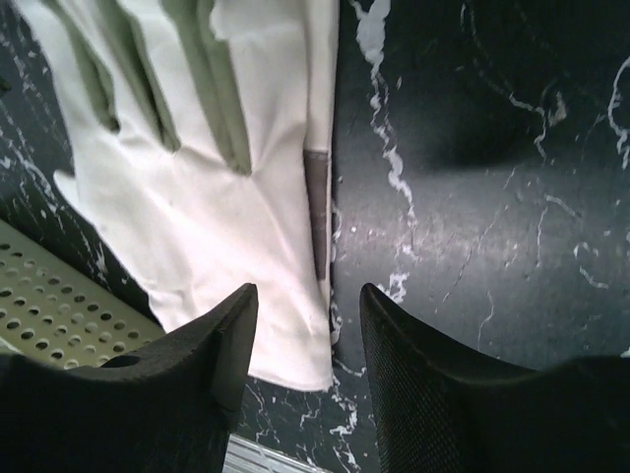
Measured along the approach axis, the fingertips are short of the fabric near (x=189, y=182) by 2.5 inches.
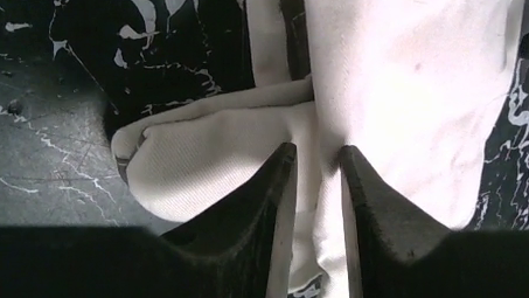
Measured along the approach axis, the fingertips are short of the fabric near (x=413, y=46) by 1.3 inches.
